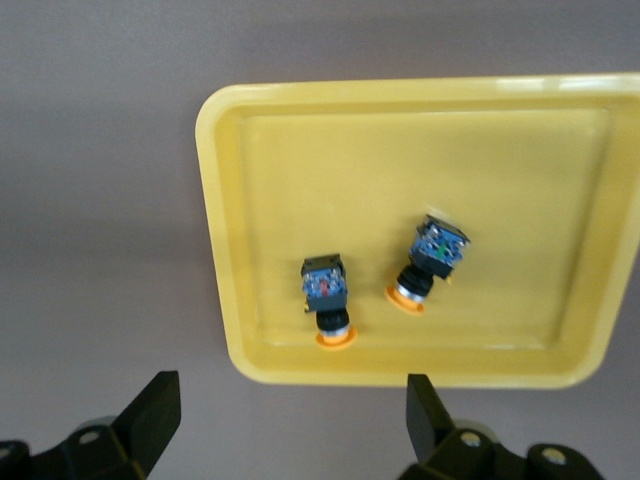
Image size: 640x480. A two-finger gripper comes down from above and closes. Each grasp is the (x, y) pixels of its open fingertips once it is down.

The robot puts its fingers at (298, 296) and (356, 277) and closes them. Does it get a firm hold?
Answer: Yes

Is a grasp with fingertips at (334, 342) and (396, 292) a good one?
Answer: No

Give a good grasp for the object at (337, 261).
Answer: [[296, 302], [359, 293]]

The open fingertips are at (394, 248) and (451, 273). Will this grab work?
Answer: Yes

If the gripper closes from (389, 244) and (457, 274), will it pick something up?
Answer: Yes

